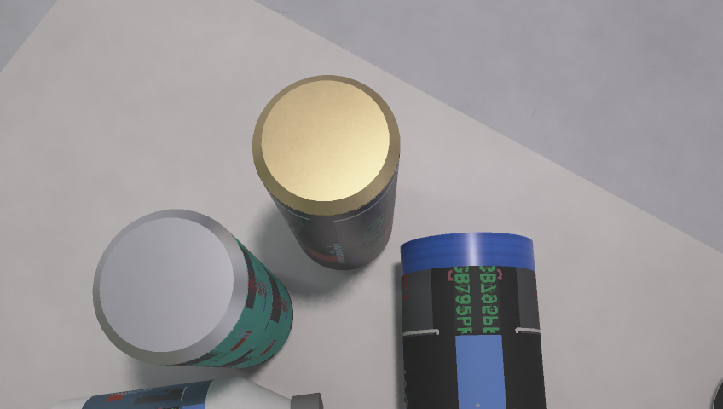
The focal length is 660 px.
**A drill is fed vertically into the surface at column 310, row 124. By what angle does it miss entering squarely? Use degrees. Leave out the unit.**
0

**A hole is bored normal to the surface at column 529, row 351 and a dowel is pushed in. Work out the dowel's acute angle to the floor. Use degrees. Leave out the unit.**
45

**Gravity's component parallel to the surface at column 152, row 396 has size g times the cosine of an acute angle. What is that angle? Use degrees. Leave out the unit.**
31

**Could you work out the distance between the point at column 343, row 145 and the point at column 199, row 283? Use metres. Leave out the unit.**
0.07

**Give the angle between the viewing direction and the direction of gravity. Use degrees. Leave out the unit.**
14

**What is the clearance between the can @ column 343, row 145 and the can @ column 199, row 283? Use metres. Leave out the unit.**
0.02

